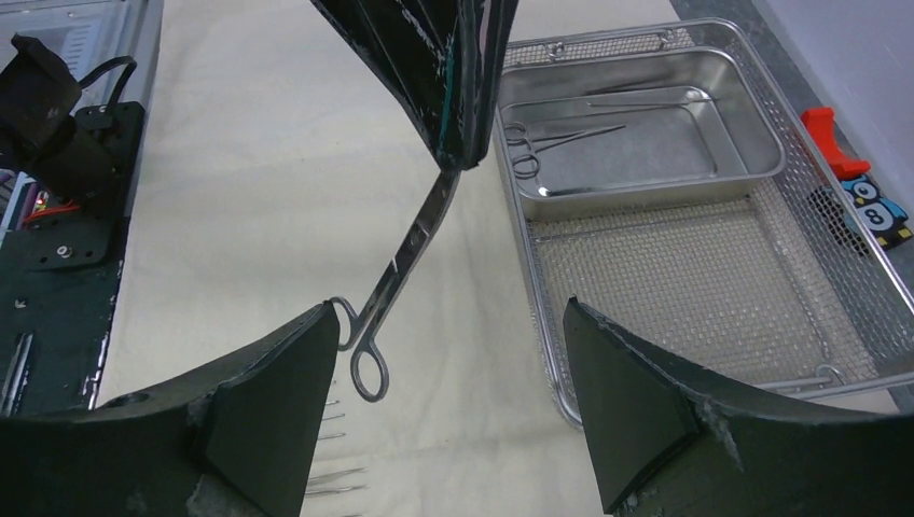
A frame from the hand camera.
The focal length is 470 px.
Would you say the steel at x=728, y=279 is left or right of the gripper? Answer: Right, that's it.
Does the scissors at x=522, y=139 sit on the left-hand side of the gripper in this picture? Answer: No
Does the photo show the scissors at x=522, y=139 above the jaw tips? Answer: Yes.
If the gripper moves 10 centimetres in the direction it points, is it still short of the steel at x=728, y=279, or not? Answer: Yes
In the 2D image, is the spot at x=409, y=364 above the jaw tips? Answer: No.
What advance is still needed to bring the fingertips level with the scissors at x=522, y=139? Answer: Still 303 millimetres.
